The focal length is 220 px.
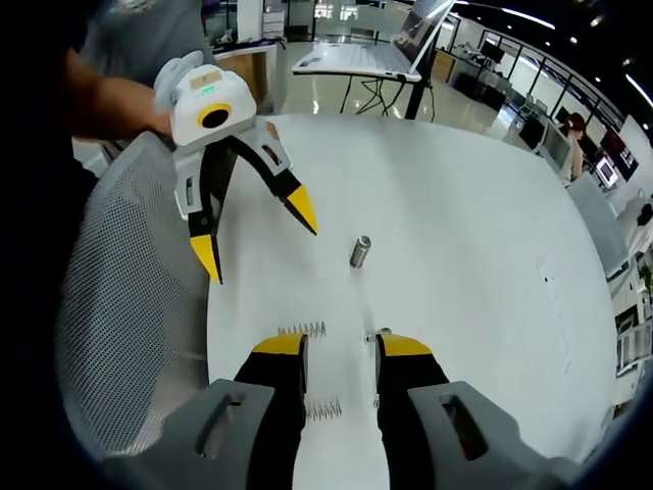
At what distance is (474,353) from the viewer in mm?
211

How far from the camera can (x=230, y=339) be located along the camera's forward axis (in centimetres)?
20.7

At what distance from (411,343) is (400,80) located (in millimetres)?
436

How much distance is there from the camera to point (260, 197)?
0.32 metres

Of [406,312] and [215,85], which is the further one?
[406,312]

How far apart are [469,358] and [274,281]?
26.9cm

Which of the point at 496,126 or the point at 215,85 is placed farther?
the point at 496,126

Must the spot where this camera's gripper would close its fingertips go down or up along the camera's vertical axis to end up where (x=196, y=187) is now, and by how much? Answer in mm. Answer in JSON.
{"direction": "up", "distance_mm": 109}

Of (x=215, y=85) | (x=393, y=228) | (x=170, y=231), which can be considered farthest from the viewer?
(x=393, y=228)

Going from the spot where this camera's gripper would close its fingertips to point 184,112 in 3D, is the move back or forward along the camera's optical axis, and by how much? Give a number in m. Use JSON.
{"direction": "back", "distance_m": 0.024}

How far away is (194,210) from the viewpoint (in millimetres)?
158

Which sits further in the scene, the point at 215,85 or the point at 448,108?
the point at 448,108

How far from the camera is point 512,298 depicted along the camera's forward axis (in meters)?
0.25

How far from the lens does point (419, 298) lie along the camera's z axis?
25.0cm

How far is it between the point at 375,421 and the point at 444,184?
0.40 metres

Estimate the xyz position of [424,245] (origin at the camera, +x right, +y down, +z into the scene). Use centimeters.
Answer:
(12.8, 0.6, 29.1)

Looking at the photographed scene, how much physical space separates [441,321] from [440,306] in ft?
0.06

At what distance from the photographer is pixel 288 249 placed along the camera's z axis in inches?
10.72

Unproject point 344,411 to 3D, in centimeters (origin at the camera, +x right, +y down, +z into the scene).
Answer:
(0.9, 18.1, 17.5)

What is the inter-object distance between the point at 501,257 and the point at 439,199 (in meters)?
0.15

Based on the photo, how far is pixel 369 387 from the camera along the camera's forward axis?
19.2 cm

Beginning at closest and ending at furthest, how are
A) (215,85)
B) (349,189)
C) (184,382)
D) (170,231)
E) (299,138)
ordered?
1. (215,85)
2. (184,382)
3. (170,231)
4. (349,189)
5. (299,138)

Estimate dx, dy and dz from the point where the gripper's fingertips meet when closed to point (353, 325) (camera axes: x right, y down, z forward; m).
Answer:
(0.016, 0.033, 0.104)

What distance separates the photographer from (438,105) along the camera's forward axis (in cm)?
234.0

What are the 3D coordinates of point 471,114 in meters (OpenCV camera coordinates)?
(2.124, -1.966, 2.438)

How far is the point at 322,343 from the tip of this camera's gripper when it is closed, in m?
0.10

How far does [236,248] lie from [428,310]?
0.26 metres
